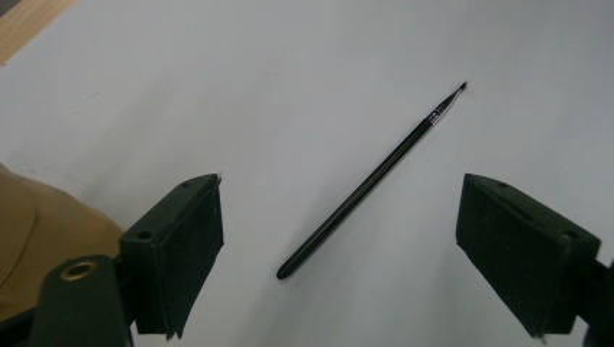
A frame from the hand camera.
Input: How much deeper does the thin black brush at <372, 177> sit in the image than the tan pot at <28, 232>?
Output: Roughly 0.050 m.
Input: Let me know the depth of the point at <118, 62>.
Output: Roughly 0.220 m.
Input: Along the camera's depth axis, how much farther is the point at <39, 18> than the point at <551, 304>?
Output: Roughly 0.211 m.
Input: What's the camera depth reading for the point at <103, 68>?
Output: Roughly 0.220 m.
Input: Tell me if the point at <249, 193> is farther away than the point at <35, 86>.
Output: No.
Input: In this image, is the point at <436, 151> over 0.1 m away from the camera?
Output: Yes.
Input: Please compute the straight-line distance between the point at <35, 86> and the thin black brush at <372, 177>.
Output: Roughly 0.243 m.
